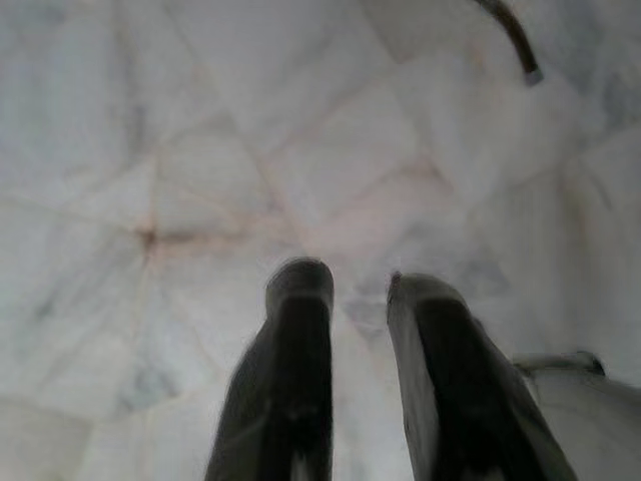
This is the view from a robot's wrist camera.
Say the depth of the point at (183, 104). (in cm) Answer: 73.1 centimeters.
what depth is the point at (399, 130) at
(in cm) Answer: 68.7 centimeters.
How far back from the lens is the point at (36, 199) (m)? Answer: 0.740 meters.
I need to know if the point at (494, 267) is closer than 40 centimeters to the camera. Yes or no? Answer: No.
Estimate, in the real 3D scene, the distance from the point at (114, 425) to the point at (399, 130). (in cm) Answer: 68.5 centimeters.
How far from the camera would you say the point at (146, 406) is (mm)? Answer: 656 millimeters.
